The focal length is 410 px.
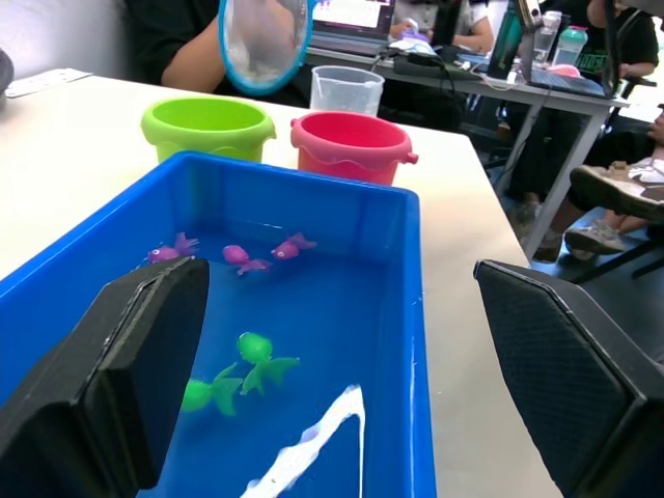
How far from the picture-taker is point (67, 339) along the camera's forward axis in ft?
0.20

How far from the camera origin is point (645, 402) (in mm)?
55

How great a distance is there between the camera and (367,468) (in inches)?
7.33

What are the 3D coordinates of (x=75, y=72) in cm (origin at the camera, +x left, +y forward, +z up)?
(47.4, 76.1, 33.3)

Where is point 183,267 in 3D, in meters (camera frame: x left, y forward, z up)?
(0.029, 0.083, -0.004)

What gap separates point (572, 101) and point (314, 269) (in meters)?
1.12

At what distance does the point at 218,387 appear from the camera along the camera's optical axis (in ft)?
0.70

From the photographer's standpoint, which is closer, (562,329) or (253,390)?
(562,329)

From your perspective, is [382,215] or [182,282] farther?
[382,215]

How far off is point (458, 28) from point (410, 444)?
1.57 m

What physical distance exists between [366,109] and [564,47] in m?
1.18

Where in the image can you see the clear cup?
(348,90)

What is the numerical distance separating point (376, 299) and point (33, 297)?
8.21 inches

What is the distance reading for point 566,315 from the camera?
68 mm

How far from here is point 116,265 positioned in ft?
0.85

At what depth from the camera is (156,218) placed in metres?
0.29

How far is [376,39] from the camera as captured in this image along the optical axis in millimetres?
1279

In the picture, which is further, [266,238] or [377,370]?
[266,238]
